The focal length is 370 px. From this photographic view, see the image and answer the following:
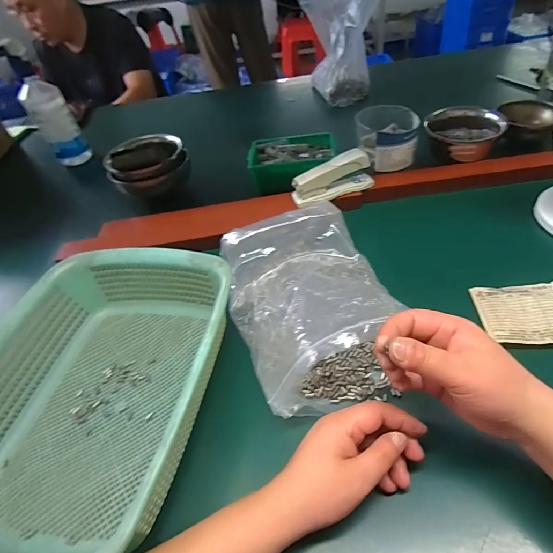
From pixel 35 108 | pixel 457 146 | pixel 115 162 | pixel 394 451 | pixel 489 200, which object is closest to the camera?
pixel 394 451

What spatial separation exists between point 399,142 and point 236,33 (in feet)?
6.020

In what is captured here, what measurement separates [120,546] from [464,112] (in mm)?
692

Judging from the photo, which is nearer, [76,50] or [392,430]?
[392,430]

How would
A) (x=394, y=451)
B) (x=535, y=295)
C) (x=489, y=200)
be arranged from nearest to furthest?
(x=394, y=451) < (x=535, y=295) < (x=489, y=200)

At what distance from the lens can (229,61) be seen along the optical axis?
2.135 meters

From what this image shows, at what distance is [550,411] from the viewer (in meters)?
0.216

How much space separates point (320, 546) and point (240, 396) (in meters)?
0.152

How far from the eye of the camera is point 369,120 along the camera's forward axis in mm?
605

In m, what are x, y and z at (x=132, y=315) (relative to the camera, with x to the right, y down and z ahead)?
(-0.169, 0.049, 0.464)

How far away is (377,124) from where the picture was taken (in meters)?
0.609

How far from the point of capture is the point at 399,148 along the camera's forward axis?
0.556 meters

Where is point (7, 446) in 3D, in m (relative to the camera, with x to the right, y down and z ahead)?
(-0.254, 0.164, 0.374)

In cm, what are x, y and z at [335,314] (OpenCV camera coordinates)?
(6.8, 4.3, 40.1)

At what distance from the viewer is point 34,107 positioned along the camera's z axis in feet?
2.437

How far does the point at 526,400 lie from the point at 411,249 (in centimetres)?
38.7

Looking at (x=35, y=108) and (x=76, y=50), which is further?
(x=76, y=50)

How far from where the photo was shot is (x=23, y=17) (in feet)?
4.321

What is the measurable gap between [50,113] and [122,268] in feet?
1.656

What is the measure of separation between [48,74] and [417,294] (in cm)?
166.1

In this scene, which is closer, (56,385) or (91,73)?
(56,385)

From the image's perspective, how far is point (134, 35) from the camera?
4.957ft

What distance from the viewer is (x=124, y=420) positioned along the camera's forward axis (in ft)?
1.247
